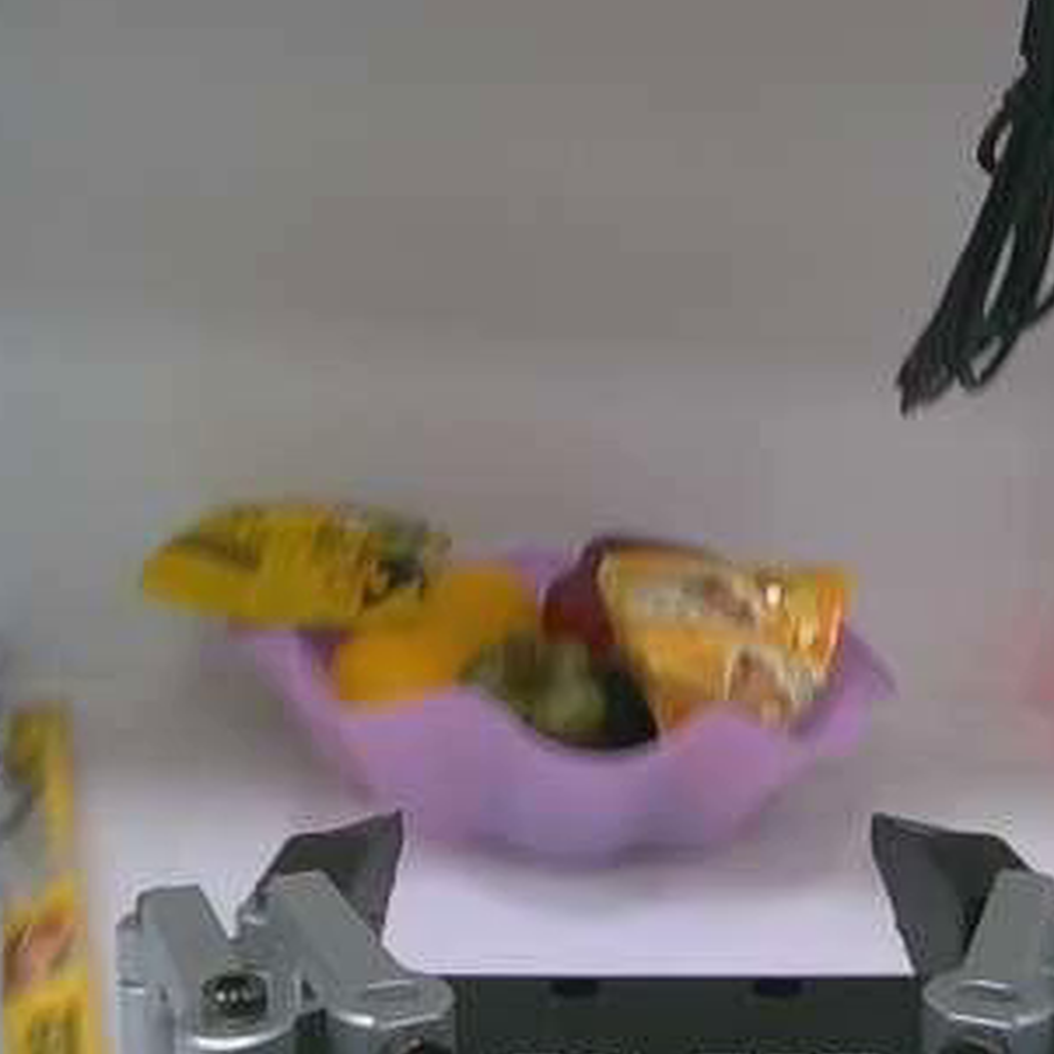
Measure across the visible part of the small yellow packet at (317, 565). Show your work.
Physical size ≈ 8.8 cm
Edge pixels: (153, 557), (433, 571)
Apparent size = √((433 − 153)² + (571 − 557)²) = 280 px
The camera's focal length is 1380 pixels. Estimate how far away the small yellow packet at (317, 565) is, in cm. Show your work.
Depth = focal length × physical size / apparent size = 1380 × 8.8 / 280 = 43.4 cm
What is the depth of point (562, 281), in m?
0.539
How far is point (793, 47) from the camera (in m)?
0.536
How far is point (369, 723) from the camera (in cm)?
37.7
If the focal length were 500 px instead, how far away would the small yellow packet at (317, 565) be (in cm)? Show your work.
Depth = focal length × physical size / apparent size = 500 × 8.8 / 280 = 15.7 cm
